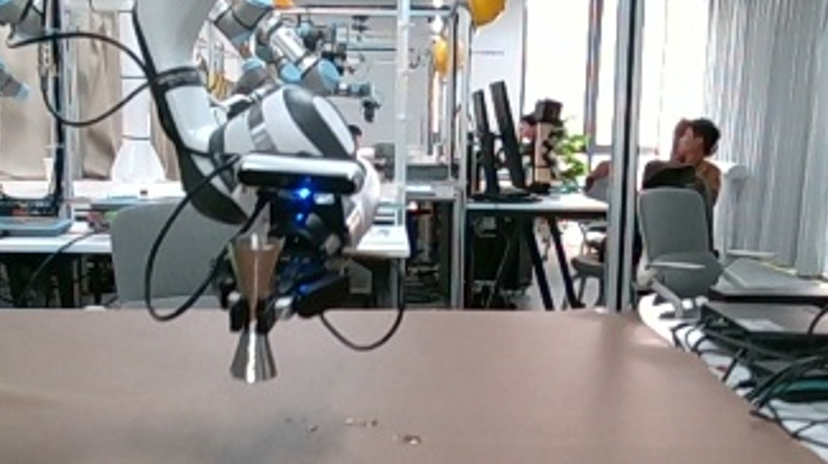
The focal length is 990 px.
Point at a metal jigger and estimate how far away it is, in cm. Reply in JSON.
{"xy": [253, 253], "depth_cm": 88.1}
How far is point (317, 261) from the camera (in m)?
0.908
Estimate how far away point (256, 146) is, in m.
0.898
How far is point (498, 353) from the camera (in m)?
1.438
